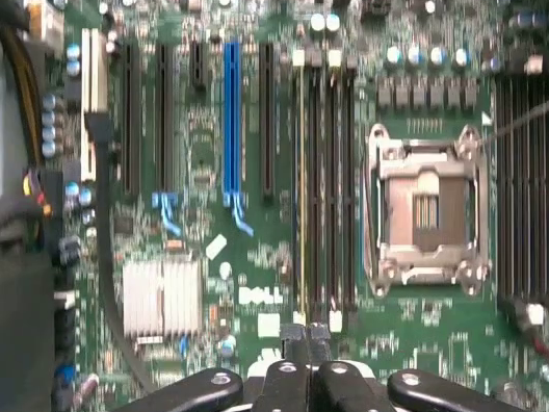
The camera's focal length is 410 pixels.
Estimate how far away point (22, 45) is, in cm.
22.3
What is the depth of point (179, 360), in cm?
24.5
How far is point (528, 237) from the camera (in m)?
0.247
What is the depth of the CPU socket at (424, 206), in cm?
24.7
